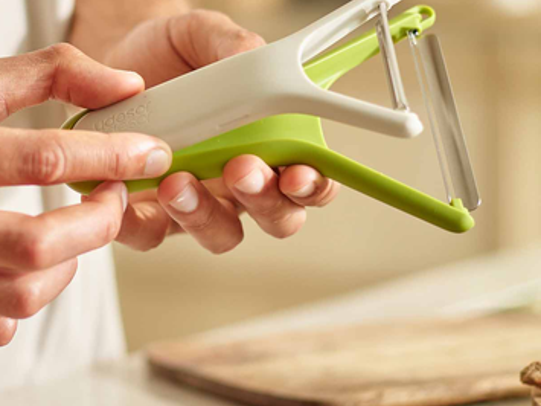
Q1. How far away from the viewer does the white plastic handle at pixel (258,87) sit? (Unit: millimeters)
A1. 555

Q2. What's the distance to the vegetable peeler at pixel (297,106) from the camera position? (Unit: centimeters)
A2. 55.3

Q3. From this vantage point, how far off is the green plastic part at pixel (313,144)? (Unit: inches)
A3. 22.8

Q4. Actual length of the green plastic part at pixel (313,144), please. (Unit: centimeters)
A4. 14.9

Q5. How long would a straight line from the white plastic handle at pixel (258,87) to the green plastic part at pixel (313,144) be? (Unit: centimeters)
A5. 3.8

